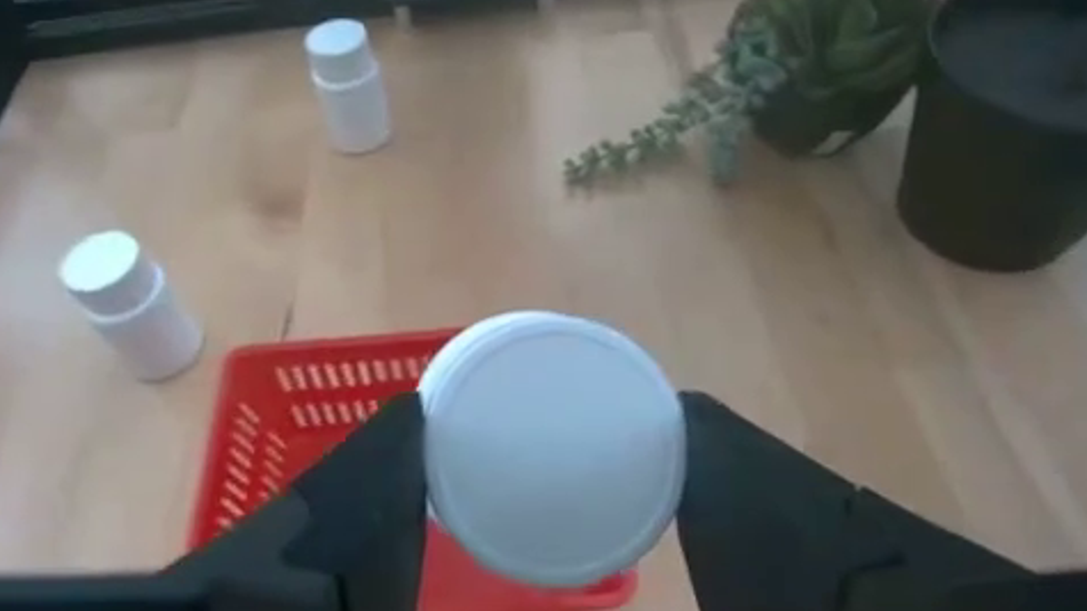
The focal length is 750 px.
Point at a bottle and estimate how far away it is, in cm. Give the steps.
Location: (339, 49)
Endpoints: (330, 20), (366, 150)
Span in the image = √((366 − 330)² + (150 − 20)²) = 135 px
Actual span ≈ 7.7 cm
Distance from the camera = focal length × actual span ÷ span in the image = 750 × 7.7 ÷ 135 = 42.8 cm
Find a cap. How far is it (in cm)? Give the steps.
Location: (552, 410)
Endpoints: (545, 312), (562, 584)
Span in the image = √((562 − 545)² + (584 − 312)²) = 273 px
Actual span ≈ 3.6 cm
Distance from the camera = focal length × actual span ÷ span in the image = 750 × 3.6 ÷ 273 = 9.9 cm
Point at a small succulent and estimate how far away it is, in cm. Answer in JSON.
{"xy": [827, 33], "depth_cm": 35.8}
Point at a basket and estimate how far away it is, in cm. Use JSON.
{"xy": [307, 387], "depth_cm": 32.1}
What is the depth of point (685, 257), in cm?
39.2
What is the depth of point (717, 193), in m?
0.417
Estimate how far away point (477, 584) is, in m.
0.296
